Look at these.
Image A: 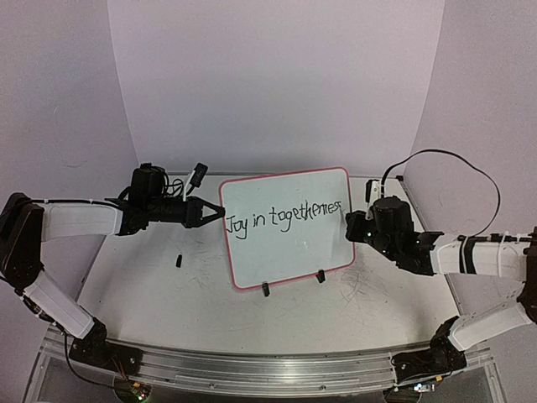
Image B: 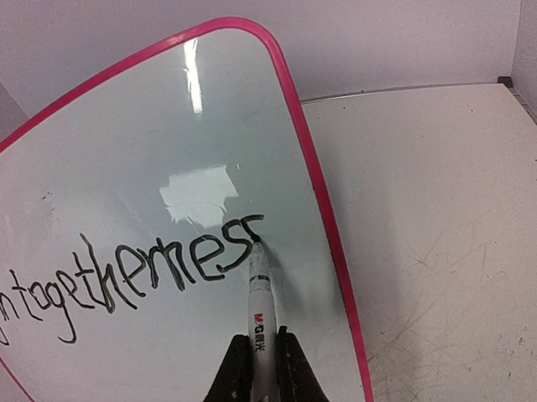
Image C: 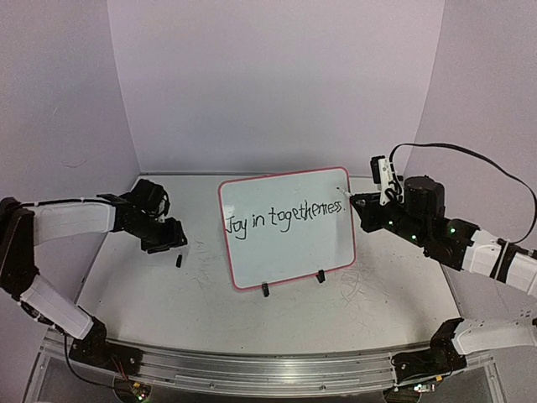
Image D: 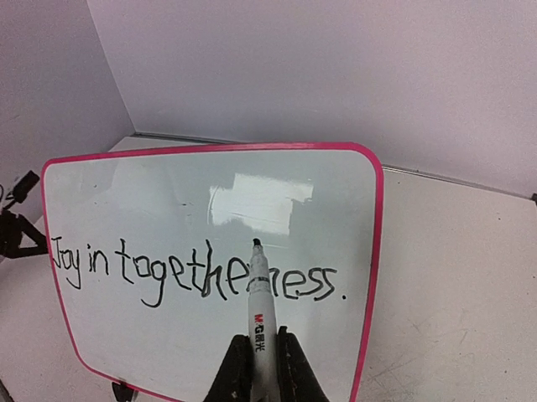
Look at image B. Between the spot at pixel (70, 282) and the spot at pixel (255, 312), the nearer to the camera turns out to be the spot at pixel (255, 312).
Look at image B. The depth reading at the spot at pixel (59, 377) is 0.181 m.
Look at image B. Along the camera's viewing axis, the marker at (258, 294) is 0.105 m out.
